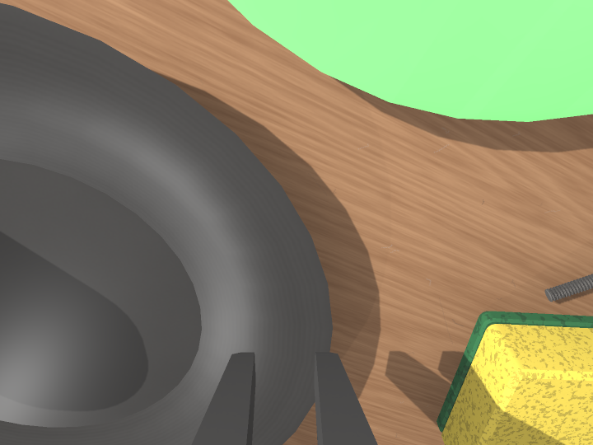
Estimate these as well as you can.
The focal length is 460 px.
Query: distance from camera to the plate near (138, 255)?
A: 0.152 meters
B: 0.087 meters
Result: A
Query: Find the real distance, not the image one, between pixel (64, 409) and the plate near (138, 255).
A: 0.086 meters
B: 0.053 meters
C: 0.138 meters
Result: A
Query: What's the range from the camera to pixel (272, 250)?
A: 0.050 meters
B: 0.084 meters
C: 0.236 meters
D: 0.140 meters
Result: D
Query: Report the depth value at pixel (450, 317).
A: 0.179 meters
B: 0.094 meters
C: 0.339 meters
D: 0.050 meters
Result: A
Query: Can you measure pixel (309, 414) to pixel (445, 27)?
A: 0.229 meters
B: 0.320 meters
C: 0.163 meters
D: 0.449 meters
Result: C
